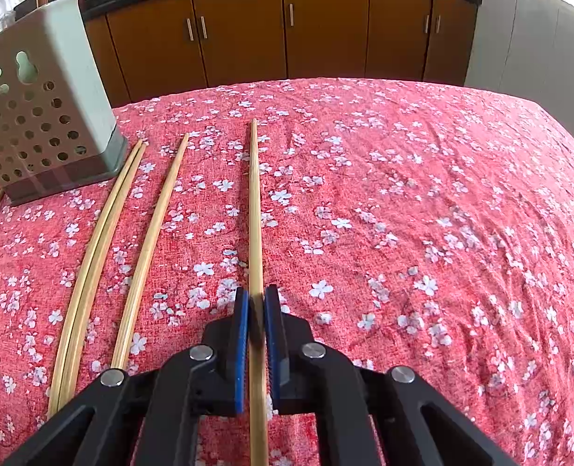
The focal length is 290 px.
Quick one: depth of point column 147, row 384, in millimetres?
Roughly 64 millimetres
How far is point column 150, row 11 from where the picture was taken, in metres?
Roughly 0.823 metres
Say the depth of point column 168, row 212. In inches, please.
Roughly 6.6 inches
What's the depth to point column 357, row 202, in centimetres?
Roughly 17.3 centimetres
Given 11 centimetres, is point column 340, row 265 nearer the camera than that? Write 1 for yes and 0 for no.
0
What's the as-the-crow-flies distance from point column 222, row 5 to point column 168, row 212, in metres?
Roughly 1.192 metres
